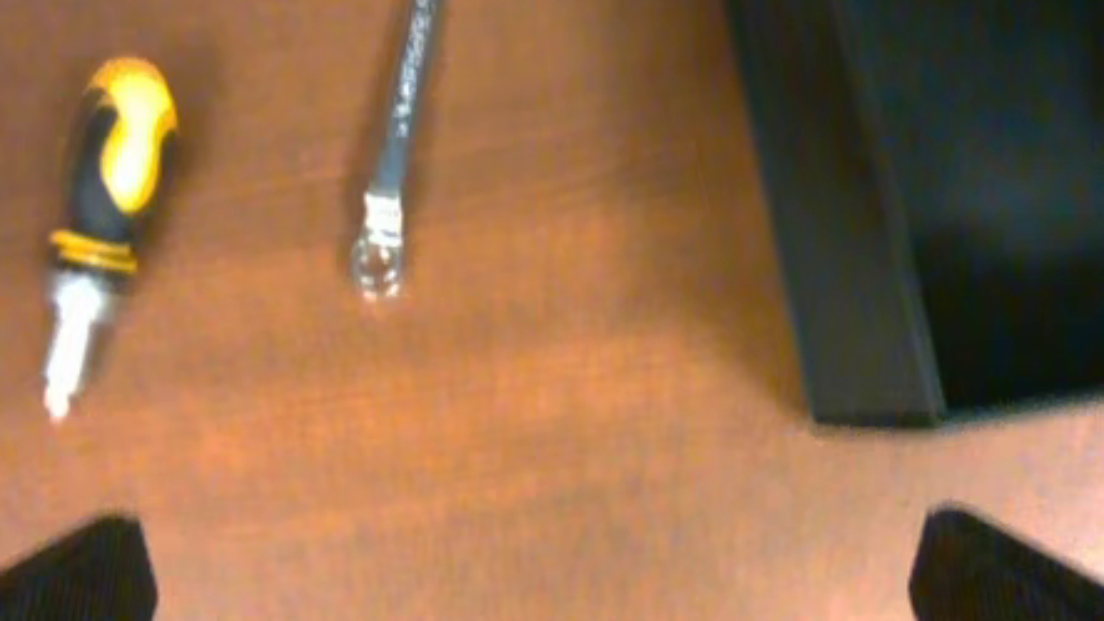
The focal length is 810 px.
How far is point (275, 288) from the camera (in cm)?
28.7
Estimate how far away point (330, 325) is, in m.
0.28
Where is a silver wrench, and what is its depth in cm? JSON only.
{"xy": [377, 250], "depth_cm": 28.6}
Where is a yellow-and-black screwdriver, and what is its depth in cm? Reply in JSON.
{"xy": [128, 108], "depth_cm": 26.6}
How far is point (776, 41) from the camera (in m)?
0.28
